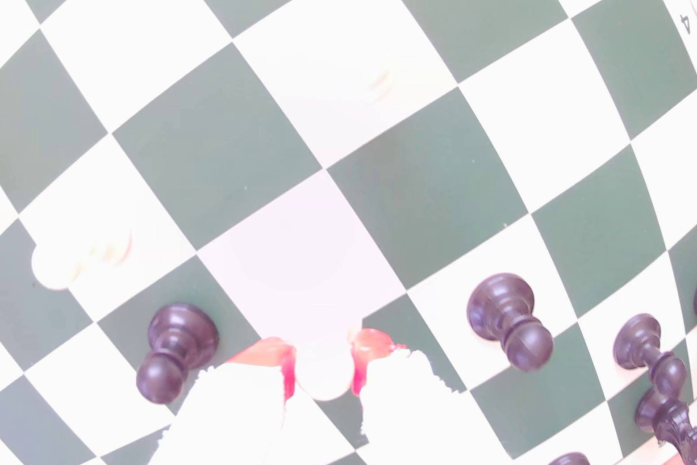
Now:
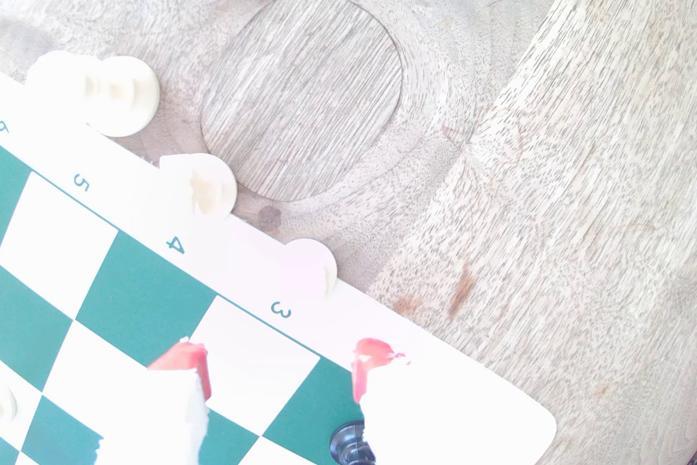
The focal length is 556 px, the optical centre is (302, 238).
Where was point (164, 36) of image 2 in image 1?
out of view
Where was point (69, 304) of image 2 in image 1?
[569, 0]
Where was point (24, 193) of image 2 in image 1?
out of view
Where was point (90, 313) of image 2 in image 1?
[590, 24]
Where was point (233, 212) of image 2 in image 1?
out of view
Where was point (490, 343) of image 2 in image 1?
out of view
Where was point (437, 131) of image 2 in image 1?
out of view
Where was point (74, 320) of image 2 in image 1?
[567, 18]
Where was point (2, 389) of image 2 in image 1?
[383, 48]
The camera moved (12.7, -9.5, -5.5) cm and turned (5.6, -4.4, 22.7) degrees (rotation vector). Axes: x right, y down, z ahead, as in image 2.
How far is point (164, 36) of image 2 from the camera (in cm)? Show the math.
Match in image 1: out of view, so can't triangulate
Estimated depth ≈ 15.2 cm
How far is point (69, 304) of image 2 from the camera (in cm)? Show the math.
Match in image 1: (569, 0)
Lens distortion: too large to triangulate
Estimated depth ≈ 16.8 cm
